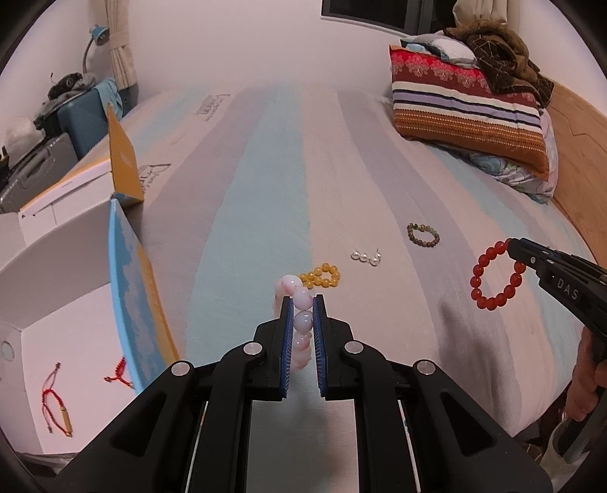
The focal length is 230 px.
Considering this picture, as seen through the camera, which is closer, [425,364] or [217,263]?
[425,364]

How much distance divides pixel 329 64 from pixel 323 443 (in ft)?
4.170

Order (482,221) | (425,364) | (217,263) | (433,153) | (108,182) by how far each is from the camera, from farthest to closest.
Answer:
1. (433,153)
2. (482,221)
3. (217,263)
4. (108,182)
5. (425,364)

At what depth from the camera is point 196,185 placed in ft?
1.358

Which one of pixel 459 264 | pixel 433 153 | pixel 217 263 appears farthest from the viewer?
pixel 433 153

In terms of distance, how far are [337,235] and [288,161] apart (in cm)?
24.8

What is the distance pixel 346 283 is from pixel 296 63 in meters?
1.077

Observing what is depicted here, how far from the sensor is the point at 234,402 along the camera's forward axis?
50 millimetres

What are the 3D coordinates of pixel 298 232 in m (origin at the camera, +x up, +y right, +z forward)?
(0.025, -0.005, 0.340)

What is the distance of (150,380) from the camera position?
110 millimetres

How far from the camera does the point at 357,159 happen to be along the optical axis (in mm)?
536

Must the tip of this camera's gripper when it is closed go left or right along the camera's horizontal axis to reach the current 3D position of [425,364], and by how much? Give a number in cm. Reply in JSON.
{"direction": "right", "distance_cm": 4.1}

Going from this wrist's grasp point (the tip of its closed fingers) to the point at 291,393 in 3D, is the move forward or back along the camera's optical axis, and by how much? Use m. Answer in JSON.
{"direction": "forward", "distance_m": 0.067}

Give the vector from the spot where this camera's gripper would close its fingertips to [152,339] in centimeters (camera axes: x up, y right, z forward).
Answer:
(-4.1, -12.5, 2.5)

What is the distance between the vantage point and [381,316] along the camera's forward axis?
25.7cm

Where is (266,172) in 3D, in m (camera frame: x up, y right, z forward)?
(0.157, -0.072, 0.456)

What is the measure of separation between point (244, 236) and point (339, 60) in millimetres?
1051

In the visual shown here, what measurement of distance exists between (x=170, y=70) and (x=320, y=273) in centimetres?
125.4

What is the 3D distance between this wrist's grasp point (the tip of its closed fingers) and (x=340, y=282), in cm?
16.3

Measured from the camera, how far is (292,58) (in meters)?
0.825

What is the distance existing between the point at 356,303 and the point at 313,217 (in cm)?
15.7

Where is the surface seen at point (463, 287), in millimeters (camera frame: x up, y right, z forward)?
(-58, 248, 291)

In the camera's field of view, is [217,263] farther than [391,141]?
No

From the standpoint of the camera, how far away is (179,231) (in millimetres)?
325

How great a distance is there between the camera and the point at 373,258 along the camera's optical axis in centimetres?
31.4

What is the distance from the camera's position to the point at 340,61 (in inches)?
32.91

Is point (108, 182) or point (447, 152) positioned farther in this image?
point (447, 152)
